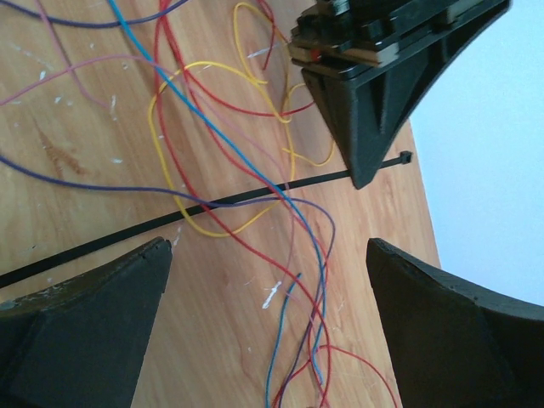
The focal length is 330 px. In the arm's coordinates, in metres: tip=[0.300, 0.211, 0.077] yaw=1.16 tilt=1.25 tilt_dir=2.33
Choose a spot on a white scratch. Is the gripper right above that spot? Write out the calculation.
White scratch: at (274, 289)
Going straight down, the gripper lands at: (181, 249)
Gap right in the picture: about 0.083 m
Gap up in the picture: about -0.026 m
Picture right, in the arm's axes = (cos(yaw), sin(yaw)) = (cos(1.16), sin(1.16)) = (0.399, 0.917)
Picture up, in the arm's axes = (-sin(yaw), cos(yaw)) = (-0.917, 0.399)
Move = gap right * picture right + gap up * picture up = 0.083 * (0.399, 0.917) + (-0.026) * (-0.917, 0.399) = (0.057, 0.066) m
Target = tip + move = (0.300, 0.211) + (0.057, 0.066) = (0.357, 0.277) m
Distance to move = sqrt(0.057^2 + 0.066^2) = 0.087 m
Lined up (within 0.02 m)? 0.087 >= 0.02, so no
